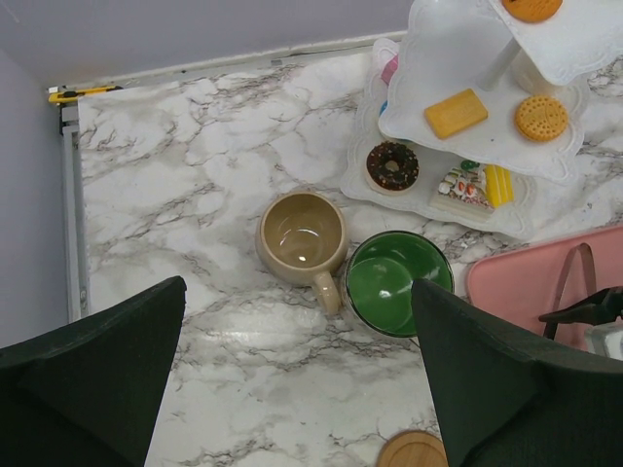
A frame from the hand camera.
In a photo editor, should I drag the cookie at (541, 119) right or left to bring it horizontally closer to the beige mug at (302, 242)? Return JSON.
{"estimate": "left"}

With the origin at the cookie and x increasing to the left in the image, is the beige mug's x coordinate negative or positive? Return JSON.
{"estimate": "positive"}

